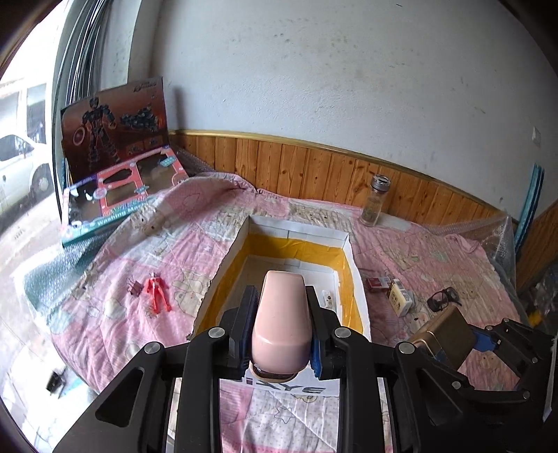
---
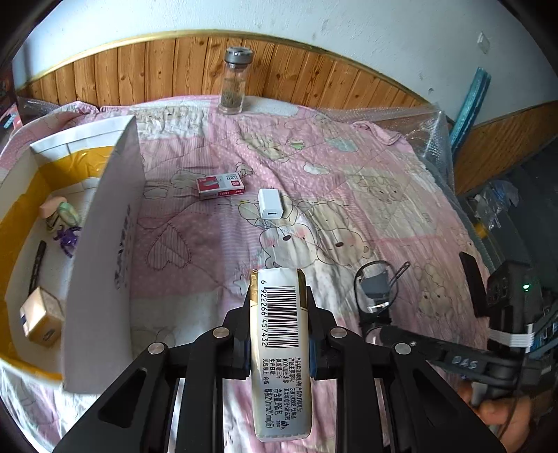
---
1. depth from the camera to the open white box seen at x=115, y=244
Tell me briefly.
Looks like 16.3cm.
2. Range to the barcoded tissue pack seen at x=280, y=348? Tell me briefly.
The barcoded tissue pack seen at x=280, y=348 sits about 7.4cm away.
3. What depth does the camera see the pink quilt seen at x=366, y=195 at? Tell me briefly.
That's 40.2cm.
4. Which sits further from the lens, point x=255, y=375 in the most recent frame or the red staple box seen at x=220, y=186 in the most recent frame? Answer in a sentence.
It's the red staple box seen at x=220, y=186 in the most recent frame.
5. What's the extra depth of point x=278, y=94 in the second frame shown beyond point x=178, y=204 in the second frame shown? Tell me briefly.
26.7cm farther.
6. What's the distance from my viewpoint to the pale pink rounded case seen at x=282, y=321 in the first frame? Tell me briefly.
Somewhere near 8.0cm.
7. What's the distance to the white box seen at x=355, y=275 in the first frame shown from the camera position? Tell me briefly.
35.1cm from the camera.
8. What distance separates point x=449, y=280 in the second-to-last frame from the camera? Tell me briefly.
Approximately 51.9cm.
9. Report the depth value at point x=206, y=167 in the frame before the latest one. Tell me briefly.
Roughly 82.9cm.
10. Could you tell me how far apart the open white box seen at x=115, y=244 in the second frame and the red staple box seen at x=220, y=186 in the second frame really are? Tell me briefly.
About 17.7cm apart.
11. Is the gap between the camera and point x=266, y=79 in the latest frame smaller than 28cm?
No.
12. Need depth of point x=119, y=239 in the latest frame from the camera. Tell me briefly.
Approximately 17.4cm.
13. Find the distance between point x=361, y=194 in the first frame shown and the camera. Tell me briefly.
I'd say 77.7cm.
